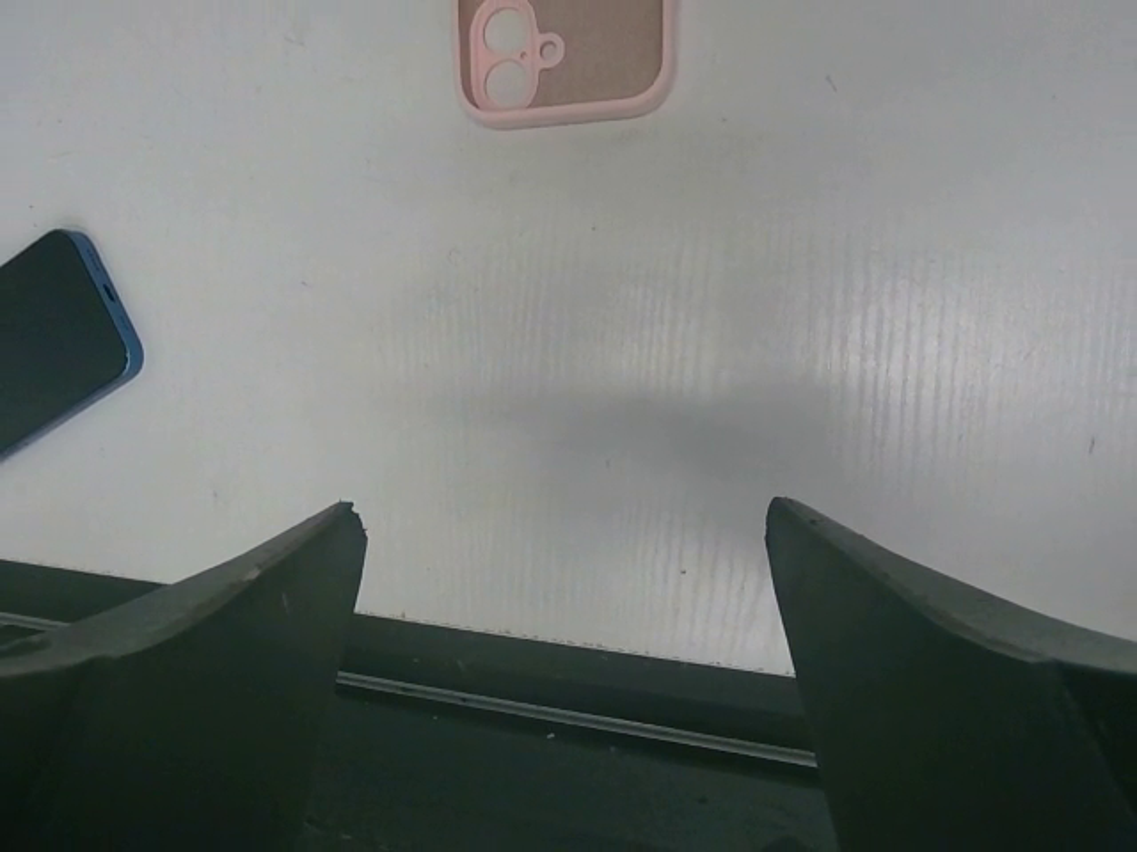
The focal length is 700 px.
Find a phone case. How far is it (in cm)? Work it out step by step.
Location: (581, 61)
Edge pixels: (455, 64), (674, 64)
Span in pixels = 674 - 455 = 219 px
True span ~ 7.8 cm
Distance = focal length * true span / span in pixels = 700 * 7.8 / 219 = 24.9 cm
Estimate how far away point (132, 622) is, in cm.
8.4
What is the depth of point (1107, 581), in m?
0.217
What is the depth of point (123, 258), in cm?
29.5
